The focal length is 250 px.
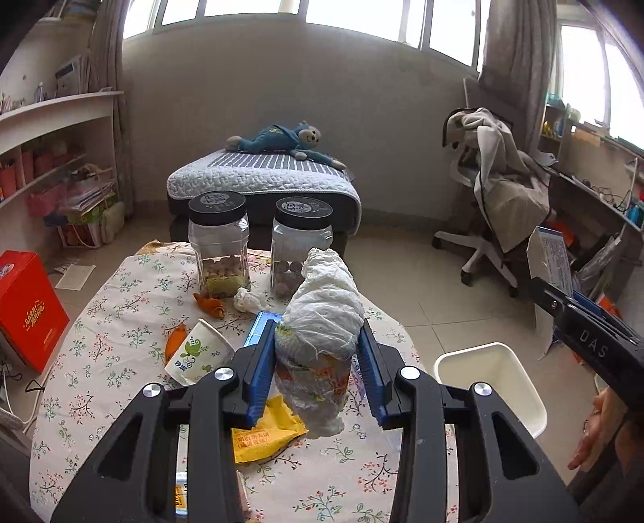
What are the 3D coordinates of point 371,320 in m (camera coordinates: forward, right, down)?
(0.423, 0.095, 0.096)

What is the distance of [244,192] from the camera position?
620 millimetres

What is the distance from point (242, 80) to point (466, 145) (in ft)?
3.701

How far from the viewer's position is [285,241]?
37.5 centimetres

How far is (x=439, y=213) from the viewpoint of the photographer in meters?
1.411

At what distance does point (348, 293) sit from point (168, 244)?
542mm

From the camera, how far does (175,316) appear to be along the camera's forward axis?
0.359 metres

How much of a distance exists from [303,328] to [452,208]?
160.9 centimetres

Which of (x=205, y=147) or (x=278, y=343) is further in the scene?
(x=205, y=147)

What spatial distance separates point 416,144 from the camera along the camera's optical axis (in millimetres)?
1152

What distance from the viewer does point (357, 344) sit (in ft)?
0.338

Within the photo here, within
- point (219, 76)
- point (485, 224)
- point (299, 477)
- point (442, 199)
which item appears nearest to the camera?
point (299, 477)

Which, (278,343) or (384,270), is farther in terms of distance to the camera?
(384,270)

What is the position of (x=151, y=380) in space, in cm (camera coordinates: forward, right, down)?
(25.8, -22.8, 15.7)

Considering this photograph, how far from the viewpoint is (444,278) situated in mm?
1047

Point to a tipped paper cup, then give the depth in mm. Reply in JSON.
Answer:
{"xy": [195, 356], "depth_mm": 247}

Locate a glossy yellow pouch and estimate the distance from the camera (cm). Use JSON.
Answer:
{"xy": [262, 433], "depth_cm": 22.8}

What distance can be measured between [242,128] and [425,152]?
972 mm

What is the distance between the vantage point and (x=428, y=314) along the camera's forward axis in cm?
84.0
